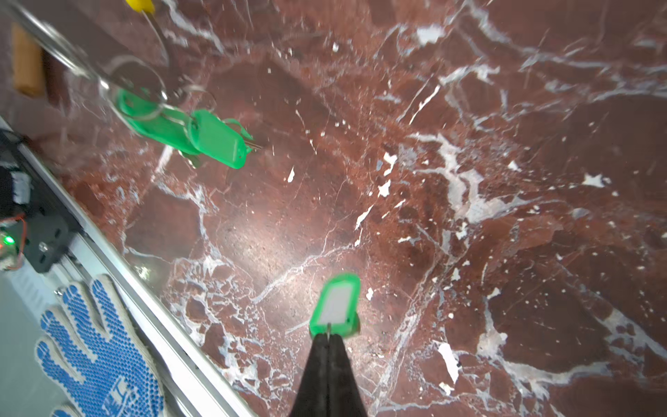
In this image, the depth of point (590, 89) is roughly 16.7 centimeters.
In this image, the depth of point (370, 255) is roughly 19.6 centimeters.
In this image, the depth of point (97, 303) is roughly 25.2 centimeters.
